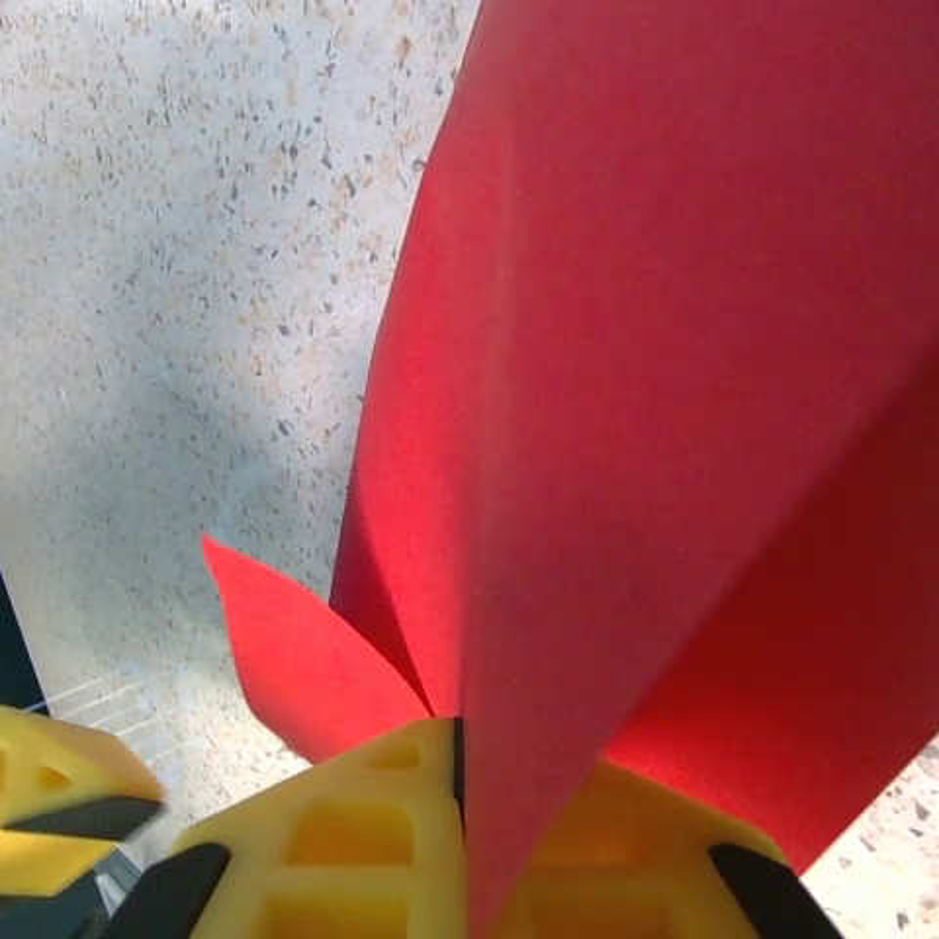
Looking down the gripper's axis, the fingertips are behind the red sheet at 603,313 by 0.03 metres.
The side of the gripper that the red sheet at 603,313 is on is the right.
